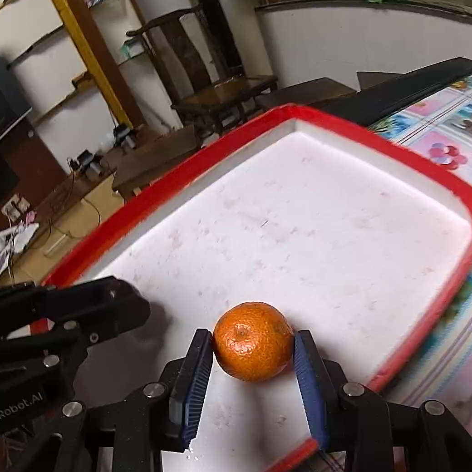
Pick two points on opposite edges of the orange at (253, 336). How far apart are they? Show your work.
Actual span ≈ 3.6 cm
Edges: (253, 302), (253, 381)
Span in the image = 381 - 302 = 79 px
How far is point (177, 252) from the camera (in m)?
0.201
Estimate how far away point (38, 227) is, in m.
1.303
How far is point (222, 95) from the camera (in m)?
1.187
